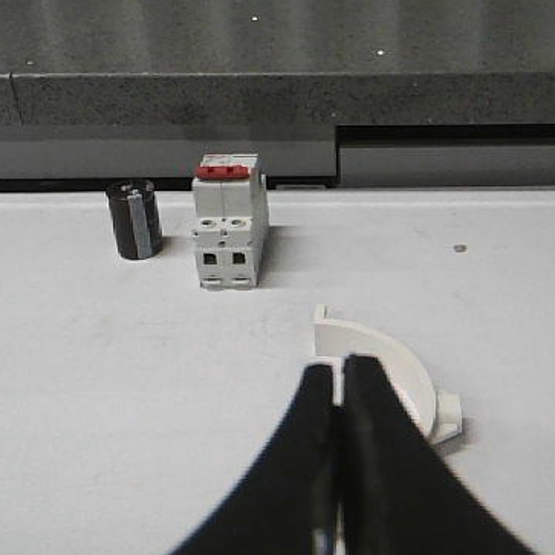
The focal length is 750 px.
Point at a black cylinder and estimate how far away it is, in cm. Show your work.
Position in the image: (133, 207)
Endpoints: (128, 181), (141, 258)
Apparent size = sqrt((141 - 128)^2 + (258 - 181)^2) = 78 px
True size: about 5.1 cm
Distance from the camera = focal length * true size / apparent size = 750 * 5.1 / 78 = 49.0 cm
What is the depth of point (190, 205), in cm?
56.4
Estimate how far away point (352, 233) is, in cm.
52.2
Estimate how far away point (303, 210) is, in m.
0.553
